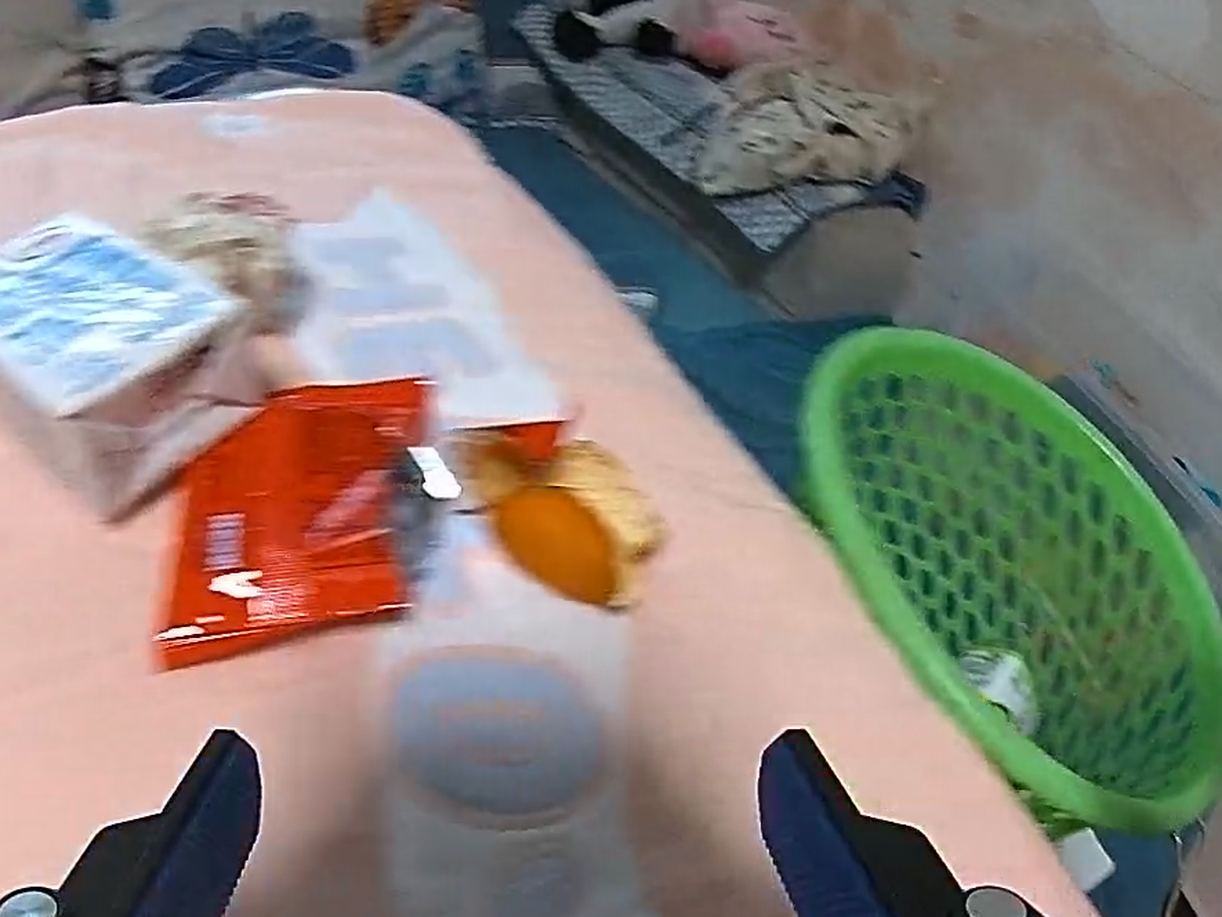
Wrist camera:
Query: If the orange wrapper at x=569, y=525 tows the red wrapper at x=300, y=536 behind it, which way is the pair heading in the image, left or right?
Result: right
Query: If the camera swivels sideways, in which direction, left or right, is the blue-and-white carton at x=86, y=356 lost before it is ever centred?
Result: right
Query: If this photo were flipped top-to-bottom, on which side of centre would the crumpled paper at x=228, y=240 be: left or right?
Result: left
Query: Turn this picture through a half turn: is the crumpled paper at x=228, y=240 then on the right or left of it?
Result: right
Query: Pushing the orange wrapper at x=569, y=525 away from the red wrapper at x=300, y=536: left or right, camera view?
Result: right
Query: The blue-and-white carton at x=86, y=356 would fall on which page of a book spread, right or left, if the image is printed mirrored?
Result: right
